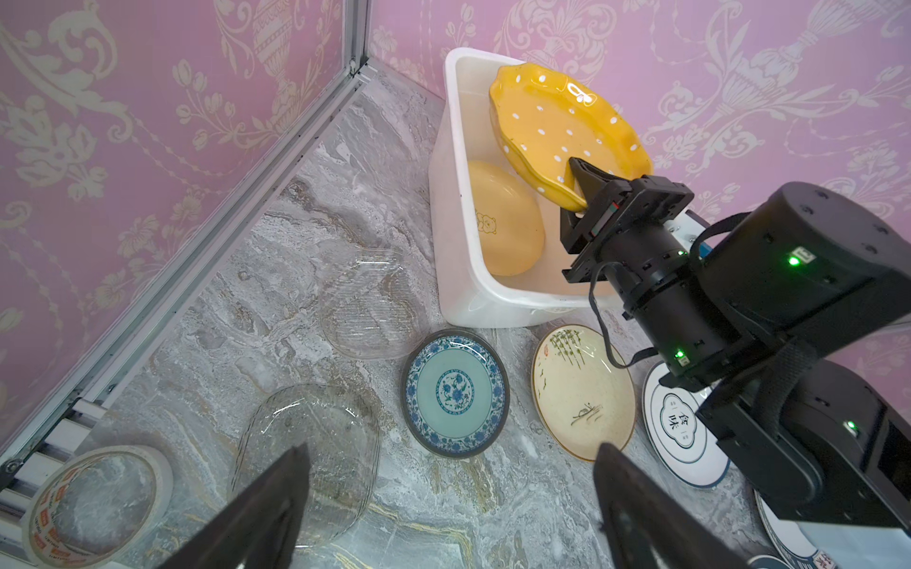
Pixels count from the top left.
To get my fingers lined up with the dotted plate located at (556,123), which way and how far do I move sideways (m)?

Right by 0.119 m.

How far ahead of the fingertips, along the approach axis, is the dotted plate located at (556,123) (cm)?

Approximately 32.0 cm.

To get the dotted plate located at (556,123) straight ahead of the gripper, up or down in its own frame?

Up.

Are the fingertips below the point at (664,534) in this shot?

No.

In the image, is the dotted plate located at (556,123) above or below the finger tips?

Above.

